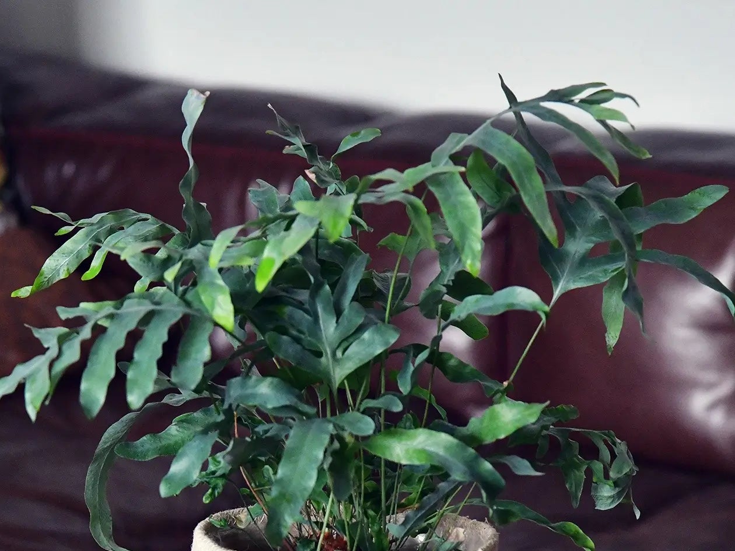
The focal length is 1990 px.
> Report the point-to-point distance between the plant stem seen at (522, 356) and the spot at pixel (711, 237). (Unit: m) Return JSON.
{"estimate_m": 1.09}
> The spot at pixel (300, 348) is how far from the camera in m? Return JSON.
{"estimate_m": 1.18}
> In three-dimensional space, how far apart are the spot at pixel (33, 174) and the spot at pixel (300, 348) in m? Return JSON.
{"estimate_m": 1.67}
> So how far away from us is the spot at pixel (702, 174) in this picture in m? Return JSON.
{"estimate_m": 2.23}
> What's the depth of the plant stem seen at (522, 356) in this frame in m? Return JSON.
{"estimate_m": 1.16}
